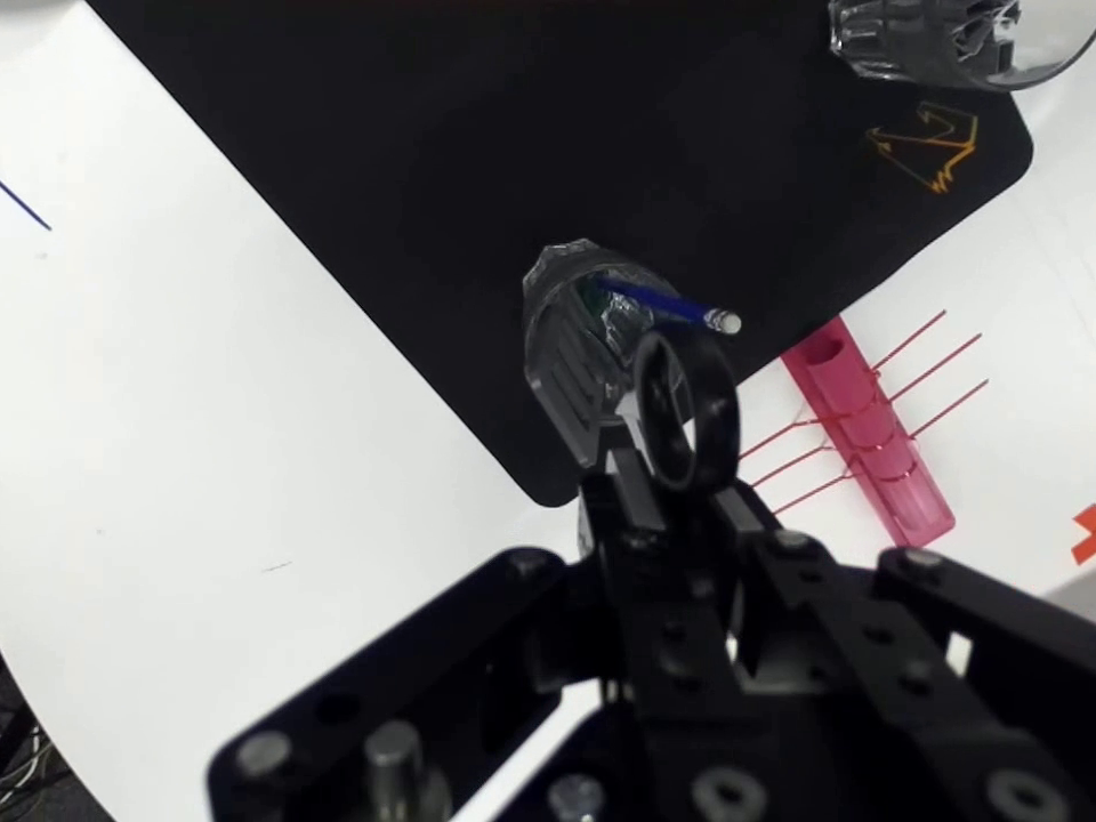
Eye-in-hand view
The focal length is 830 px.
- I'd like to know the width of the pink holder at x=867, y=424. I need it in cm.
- 4.4 centimeters
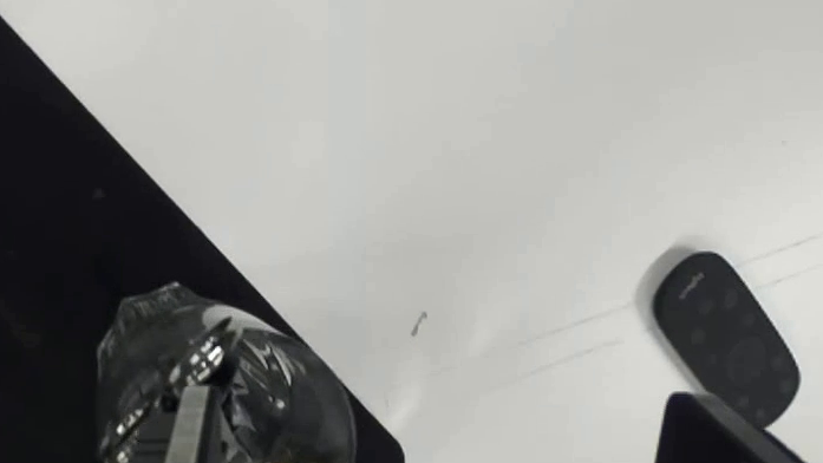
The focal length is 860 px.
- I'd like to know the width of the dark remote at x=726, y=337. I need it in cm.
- 5.8 centimeters
